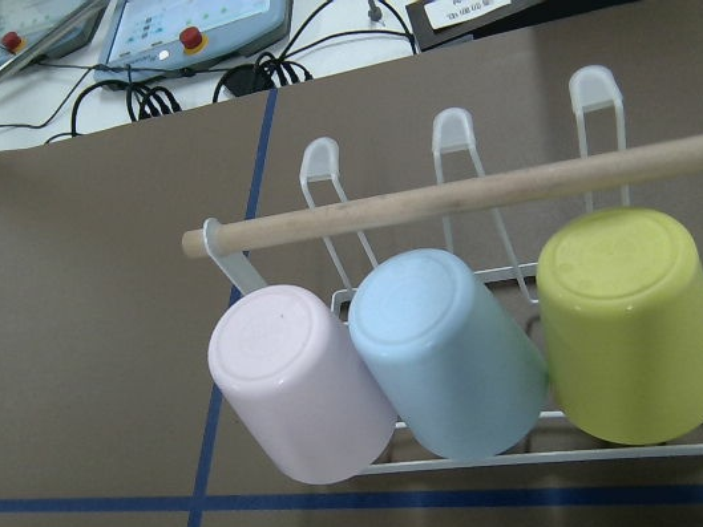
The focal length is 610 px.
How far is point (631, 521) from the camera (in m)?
0.330
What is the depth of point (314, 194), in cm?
52.3
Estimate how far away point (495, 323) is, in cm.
25.0
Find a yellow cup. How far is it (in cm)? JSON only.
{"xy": [637, 364], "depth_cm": 23.1}
